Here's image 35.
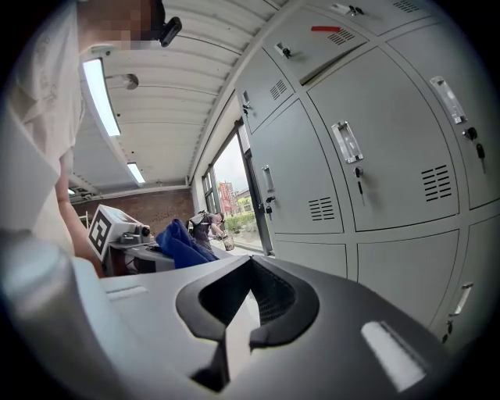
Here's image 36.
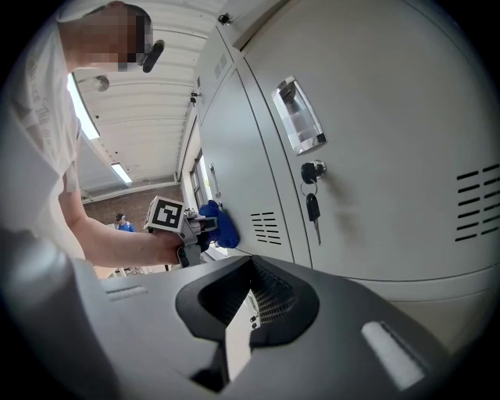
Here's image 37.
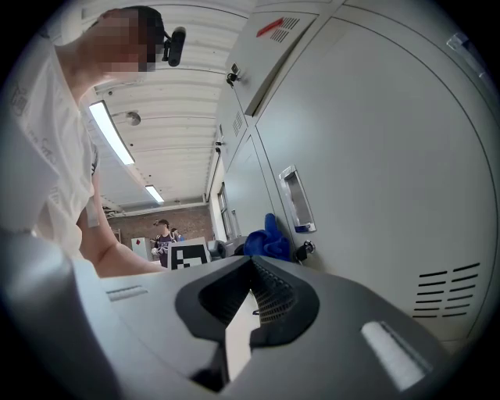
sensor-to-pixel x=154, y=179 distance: 101.7 inches
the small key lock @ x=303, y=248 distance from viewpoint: 6.0 inches
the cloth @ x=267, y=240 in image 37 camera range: 7.2 inches
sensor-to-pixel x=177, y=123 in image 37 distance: 58.0 inches
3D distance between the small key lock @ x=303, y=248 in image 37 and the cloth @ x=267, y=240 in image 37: 2.2 inches
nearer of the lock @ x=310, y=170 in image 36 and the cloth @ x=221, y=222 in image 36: The lock
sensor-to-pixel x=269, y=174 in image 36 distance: 7.1 inches
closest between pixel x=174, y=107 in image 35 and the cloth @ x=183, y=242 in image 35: The cloth @ x=183, y=242 in image 35
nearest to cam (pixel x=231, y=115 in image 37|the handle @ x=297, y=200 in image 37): The handle @ x=297, y=200 in image 37
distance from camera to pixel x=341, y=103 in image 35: 8.0 inches
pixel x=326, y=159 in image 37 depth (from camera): 5.0 inches
